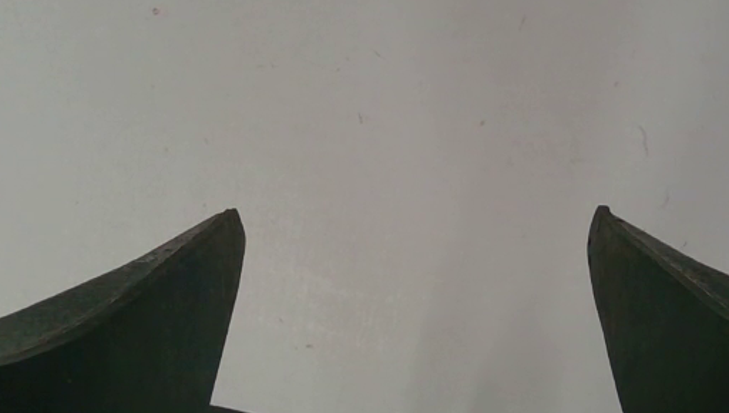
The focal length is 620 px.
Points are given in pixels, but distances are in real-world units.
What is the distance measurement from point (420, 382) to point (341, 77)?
0.206 m

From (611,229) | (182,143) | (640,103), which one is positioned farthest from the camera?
(182,143)

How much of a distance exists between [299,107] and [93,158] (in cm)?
13.9

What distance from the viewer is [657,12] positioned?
35.3 cm

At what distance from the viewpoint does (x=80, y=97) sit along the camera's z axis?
40.3 centimetres

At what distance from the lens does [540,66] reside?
367 millimetres

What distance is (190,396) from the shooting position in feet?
0.398

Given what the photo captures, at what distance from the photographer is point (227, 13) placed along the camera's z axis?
383 mm

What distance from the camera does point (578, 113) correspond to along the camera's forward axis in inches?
14.54

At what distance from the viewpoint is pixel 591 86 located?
365mm

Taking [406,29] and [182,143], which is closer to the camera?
[406,29]

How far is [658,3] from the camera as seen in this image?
351mm

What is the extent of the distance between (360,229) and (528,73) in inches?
5.71

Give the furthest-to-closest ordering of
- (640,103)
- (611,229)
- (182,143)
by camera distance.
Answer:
1. (182,143)
2. (640,103)
3. (611,229)

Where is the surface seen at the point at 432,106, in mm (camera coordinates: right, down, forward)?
(43, -63, 379)

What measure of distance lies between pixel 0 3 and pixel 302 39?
0.635 ft

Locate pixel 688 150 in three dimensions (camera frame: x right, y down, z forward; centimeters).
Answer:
(20.3, -3.5, 36.6)

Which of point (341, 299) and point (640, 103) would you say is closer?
point (640, 103)

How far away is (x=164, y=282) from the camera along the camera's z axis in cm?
10.8

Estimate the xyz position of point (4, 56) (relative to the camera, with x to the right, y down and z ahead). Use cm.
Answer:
(-22.8, -9.7, 40.4)

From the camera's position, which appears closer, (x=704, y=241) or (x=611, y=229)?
(x=611, y=229)

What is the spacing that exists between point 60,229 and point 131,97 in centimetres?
10.1

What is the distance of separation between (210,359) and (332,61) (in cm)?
27.6
